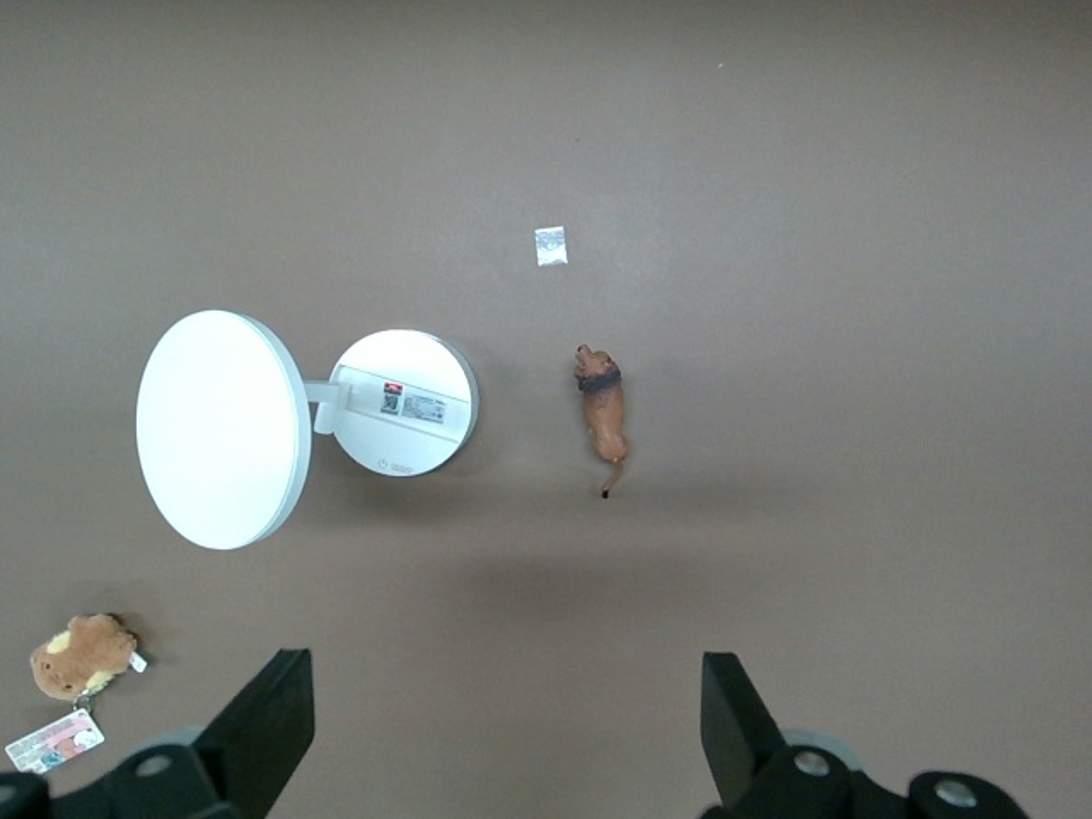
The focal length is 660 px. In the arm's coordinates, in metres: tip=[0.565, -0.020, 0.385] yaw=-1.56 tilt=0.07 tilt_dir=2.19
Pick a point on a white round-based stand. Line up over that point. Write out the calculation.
White round-based stand: at (222, 401)
Where the gripper would land: (565, 432)
Gap right in the picture ≈ -0.156 m
Gap up in the picture ≈ 0.053 m
Picture right, in the arm's axes = (cos(yaw), sin(yaw)) = (cos(-1.56), sin(-1.56)) = (0.011, -1.000)
Picture up, in the arm's axes = (-sin(yaw), cos(yaw)) = (1.000, 0.011)
Move = gap right * picture right + gap up * picture up = -0.156 * (0.011, -1.000) + 0.053 * (1.000, 0.011) = (0.051, 0.157) m
New position = tip + move = (0.565, -0.020) + (0.051, 0.157) = (0.616, 0.137) m
Length of the move = sqrt(0.051^2 + 0.157^2) = 0.165 m
Lined up to begin with (within 0.02 m)? 0.165 >= 0.02, so no
